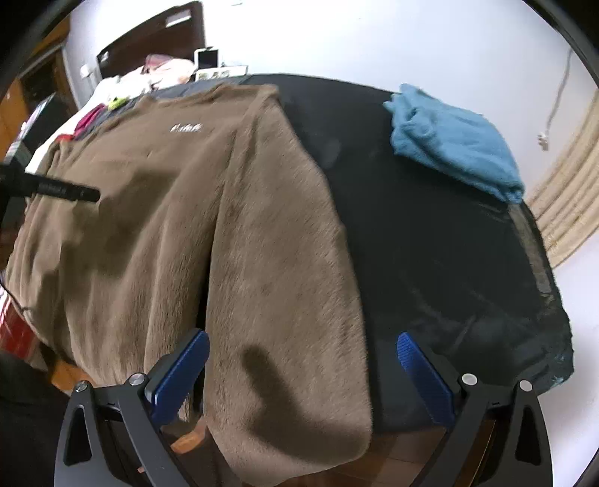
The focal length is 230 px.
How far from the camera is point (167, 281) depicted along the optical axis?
0.122 meters

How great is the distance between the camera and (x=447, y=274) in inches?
6.71

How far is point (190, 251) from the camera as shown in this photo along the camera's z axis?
5.29 inches

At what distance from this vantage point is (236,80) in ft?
1.388

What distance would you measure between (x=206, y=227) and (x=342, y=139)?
220 millimetres

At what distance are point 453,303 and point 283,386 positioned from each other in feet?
0.477

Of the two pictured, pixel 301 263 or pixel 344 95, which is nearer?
pixel 301 263

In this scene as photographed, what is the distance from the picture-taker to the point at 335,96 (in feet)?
1.203

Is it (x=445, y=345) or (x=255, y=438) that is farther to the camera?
(x=445, y=345)

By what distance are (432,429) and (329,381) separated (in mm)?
90

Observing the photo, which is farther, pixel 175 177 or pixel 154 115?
pixel 154 115

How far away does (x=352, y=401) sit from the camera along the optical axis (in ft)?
0.352

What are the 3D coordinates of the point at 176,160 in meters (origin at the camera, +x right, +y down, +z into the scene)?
(-0.149, -0.121, 0.223)

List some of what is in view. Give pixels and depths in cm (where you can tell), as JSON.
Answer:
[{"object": "dark headboard", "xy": [157, 38]}, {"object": "folded blue garment", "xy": [452, 142], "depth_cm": 22.4}, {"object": "black sheet", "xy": [430, 225], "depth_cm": 19.7}]

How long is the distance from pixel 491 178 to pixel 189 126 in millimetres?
427

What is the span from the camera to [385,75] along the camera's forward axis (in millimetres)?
657

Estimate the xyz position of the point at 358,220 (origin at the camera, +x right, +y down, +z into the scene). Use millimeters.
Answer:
(48, -37, 193)

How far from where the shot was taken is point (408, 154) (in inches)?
9.48
